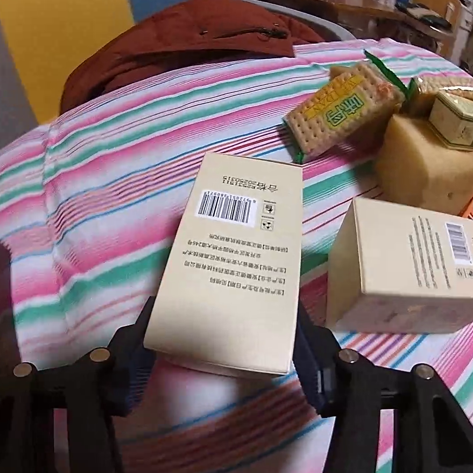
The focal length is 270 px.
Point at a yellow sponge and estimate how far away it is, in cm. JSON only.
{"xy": [425, 168], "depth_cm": 12.7}
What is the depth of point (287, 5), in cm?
75.7
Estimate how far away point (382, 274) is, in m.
0.094
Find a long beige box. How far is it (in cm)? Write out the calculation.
Position in the image: (234, 257)
Opposite edges: (168, 256), (300, 274)
Size in the image = √((300 − 168)² + (274 − 256)²) = 133 px
Physical size ≈ 4.8 cm
Depth = focal length × physical size ÷ size in the image = 270 × 4.8 ÷ 133 = 9.7 cm
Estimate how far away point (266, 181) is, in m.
0.117
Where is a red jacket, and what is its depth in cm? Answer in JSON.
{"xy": [185, 39], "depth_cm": 31.4}
